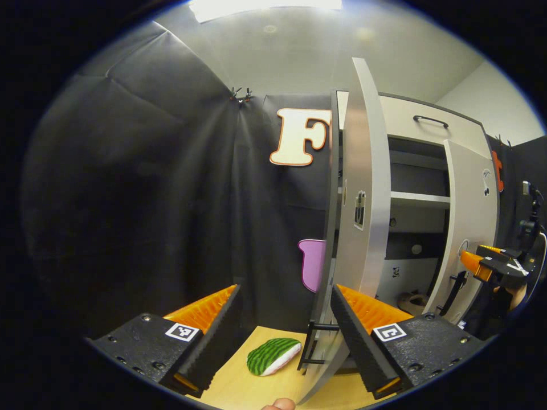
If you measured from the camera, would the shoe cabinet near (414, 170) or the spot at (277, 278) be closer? The shoe cabinet near (414, 170)
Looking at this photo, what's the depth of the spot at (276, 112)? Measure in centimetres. 73.7 centimetres
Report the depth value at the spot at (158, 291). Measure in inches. 13.4 inches
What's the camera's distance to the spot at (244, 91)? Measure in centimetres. 79.4 centimetres
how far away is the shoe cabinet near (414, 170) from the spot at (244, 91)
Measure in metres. 0.925 metres
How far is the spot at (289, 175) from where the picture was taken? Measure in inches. 28.6 inches
